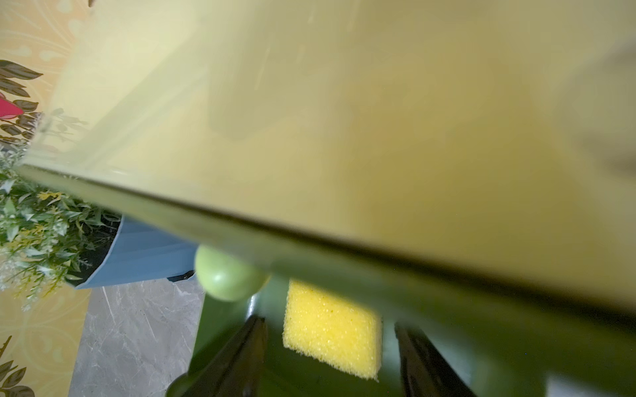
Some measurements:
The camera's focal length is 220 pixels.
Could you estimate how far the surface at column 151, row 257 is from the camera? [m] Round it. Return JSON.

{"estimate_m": 0.26}

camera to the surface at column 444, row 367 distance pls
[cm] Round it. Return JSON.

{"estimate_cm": 7}

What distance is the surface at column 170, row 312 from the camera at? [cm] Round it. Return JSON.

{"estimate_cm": 35}

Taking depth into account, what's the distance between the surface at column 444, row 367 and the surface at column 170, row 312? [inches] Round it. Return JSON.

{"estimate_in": 16}

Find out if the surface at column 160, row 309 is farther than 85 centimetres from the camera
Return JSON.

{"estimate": false}

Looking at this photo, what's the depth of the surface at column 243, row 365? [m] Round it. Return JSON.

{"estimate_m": 0.08}

